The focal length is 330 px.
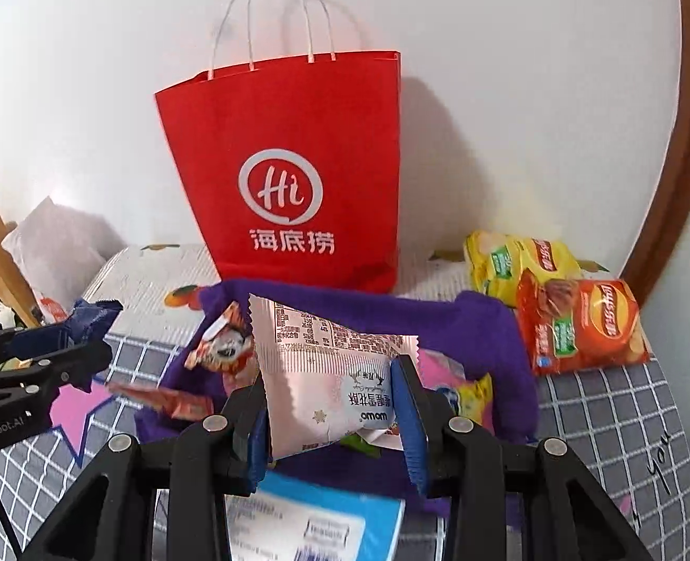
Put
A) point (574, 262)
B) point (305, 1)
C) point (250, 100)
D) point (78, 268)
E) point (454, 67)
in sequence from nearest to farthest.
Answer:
point (250, 100), point (305, 1), point (454, 67), point (574, 262), point (78, 268)

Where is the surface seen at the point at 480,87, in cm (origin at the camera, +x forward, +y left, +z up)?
(30.6, -15.9, 22.4)

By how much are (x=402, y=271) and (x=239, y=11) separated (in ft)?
1.289

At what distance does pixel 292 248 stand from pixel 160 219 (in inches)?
11.55

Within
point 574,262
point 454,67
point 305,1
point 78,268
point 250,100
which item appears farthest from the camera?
point 78,268

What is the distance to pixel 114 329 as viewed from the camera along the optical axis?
14.22 inches

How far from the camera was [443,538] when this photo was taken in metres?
0.190

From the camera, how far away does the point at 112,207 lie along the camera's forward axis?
18.39 inches

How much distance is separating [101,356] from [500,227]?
1.574 feet

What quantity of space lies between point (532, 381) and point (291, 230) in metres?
0.280

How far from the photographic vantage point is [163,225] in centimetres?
48.4

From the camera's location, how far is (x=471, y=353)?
1.010 feet

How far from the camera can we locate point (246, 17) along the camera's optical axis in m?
0.267

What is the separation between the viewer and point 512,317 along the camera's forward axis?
30.3 cm

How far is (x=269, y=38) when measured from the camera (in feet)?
0.945

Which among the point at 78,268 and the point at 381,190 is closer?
the point at 381,190

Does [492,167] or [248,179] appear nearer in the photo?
[248,179]

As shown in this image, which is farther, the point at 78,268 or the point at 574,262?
the point at 78,268

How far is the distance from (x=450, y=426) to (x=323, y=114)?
24.2 centimetres

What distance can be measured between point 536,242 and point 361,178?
25.7 centimetres

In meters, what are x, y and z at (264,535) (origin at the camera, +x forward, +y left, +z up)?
(0.157, 0.051, -0.166)

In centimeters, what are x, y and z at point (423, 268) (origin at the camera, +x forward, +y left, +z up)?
(43.2, -10.6, 1.6)

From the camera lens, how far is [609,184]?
1.154 feet
